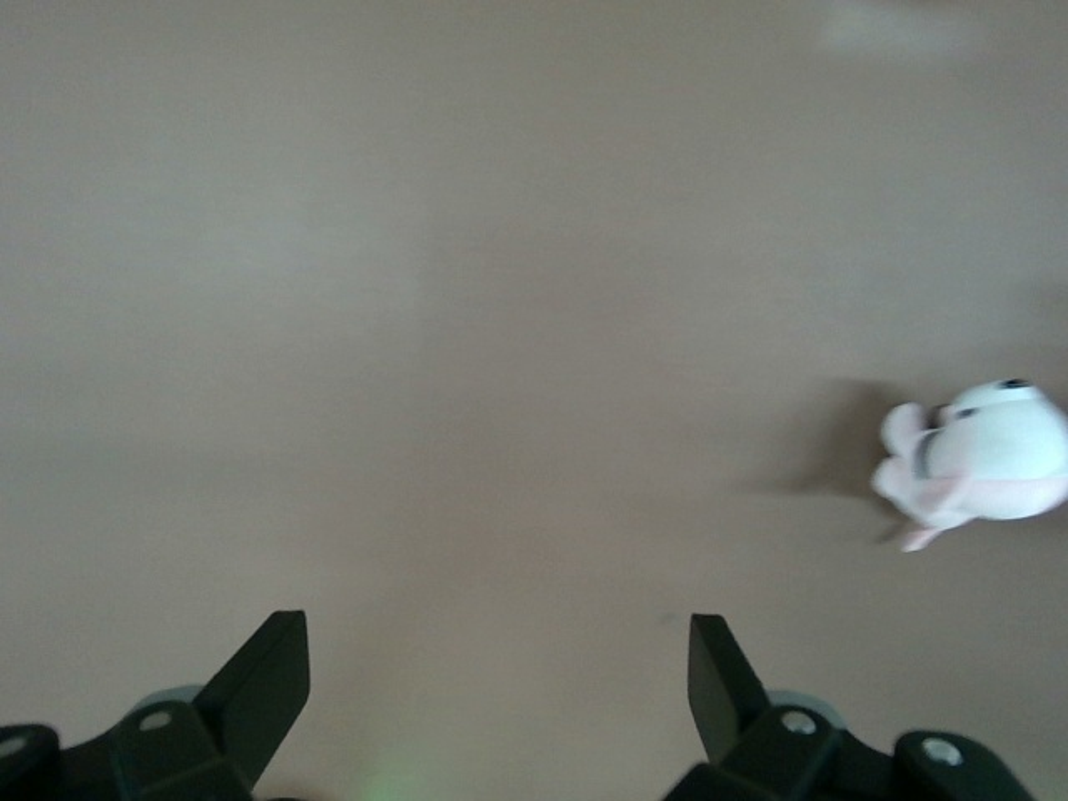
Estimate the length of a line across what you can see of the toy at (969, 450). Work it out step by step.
Real span ≈ 9.9 cm
Endpoints: (954, 400), (989, 518)
Span in pixels = sqrt((989 - 954)^2 + (518 - 400)^2) = 123 px
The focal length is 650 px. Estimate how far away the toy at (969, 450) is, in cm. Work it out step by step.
Distance from the camera = focal length * real span / span in pixels = 650 * 9.9 / 123 = 52.3 cm
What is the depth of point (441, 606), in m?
0.668
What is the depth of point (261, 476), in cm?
64.8
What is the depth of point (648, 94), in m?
0.606
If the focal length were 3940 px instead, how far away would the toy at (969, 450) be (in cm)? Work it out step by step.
Distance from the camera = focal length * real span / span in pixels = 3940 * 9.9 / 123 = 317.1 cm
